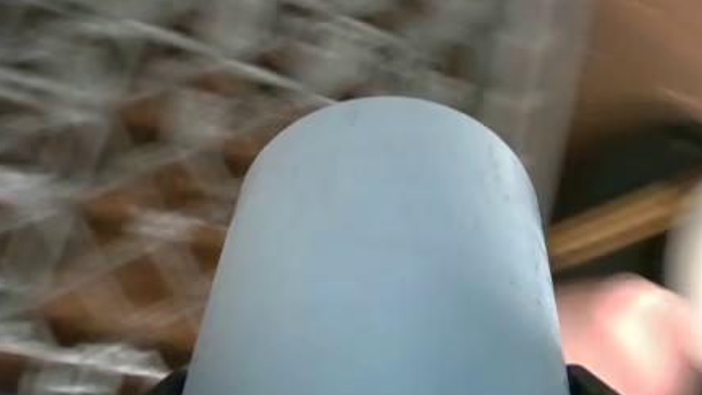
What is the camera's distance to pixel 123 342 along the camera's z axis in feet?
0.904

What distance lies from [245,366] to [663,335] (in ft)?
1.062

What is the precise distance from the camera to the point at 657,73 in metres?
0.457

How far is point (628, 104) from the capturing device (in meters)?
0.439

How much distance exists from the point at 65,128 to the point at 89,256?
0.066 meters

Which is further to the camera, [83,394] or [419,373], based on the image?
[83,394]

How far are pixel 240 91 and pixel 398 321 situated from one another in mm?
260

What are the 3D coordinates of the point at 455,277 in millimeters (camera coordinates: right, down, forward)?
(16, 12, 79)

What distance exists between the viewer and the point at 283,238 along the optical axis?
0.086m

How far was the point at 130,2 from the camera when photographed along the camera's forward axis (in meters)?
0.294

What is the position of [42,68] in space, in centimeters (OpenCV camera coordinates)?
(-15.5, -6.5, 27.5)

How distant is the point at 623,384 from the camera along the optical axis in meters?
0.300

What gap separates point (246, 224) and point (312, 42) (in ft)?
0.826

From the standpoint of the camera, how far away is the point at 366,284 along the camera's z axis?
0.251ft

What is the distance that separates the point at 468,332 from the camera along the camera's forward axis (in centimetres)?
7.4

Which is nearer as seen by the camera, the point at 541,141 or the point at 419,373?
the point at 419,373
